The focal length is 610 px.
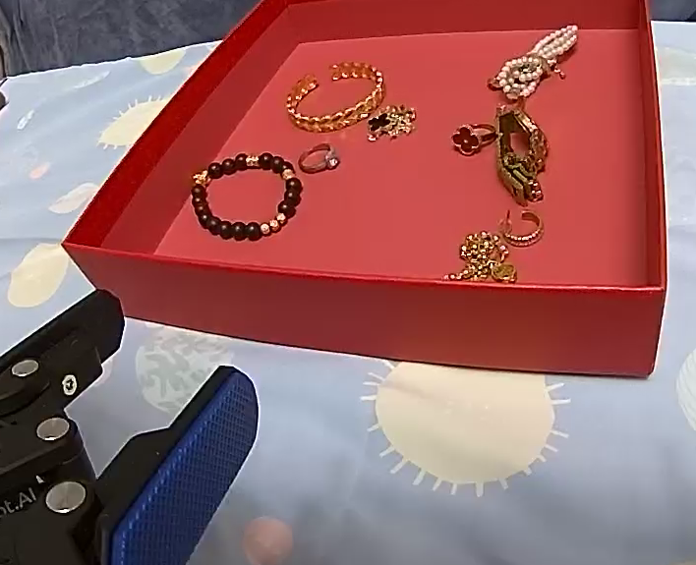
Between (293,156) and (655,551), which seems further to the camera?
(293,156)

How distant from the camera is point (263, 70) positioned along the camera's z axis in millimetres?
377

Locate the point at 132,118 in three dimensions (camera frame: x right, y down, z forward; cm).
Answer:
(-15.9, -10.9, 40.6)

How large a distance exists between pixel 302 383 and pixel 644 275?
137 mm

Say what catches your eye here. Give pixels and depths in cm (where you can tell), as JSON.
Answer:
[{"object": "gold bangle", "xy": [337, 93]}, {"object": "gold watch", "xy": [522, 152], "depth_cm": 26.8}, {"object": "gold chain", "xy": [488, 255]}, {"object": "shallow red box", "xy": [389, 322], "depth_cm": 20.2}, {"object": "small ring", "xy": [318, 160]}, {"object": "dark bead bracelet", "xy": [247, 195]}]

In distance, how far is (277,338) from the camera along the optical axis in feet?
0.785

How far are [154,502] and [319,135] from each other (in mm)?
276

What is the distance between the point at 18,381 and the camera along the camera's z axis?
11.7 centimetres

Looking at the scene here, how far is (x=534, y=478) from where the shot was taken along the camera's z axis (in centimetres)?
18.2

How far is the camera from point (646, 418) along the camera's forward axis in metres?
0.181

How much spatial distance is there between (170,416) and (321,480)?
7.4 cm

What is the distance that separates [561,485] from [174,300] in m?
0.163

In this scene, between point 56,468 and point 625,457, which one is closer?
point 56,468

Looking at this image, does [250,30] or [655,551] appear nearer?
[655,551]

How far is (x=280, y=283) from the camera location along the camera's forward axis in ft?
0.669

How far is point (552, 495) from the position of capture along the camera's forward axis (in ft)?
0.578

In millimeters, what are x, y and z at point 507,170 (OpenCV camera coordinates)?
(70, -49, 256)

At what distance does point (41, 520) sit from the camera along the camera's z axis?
7.1cm
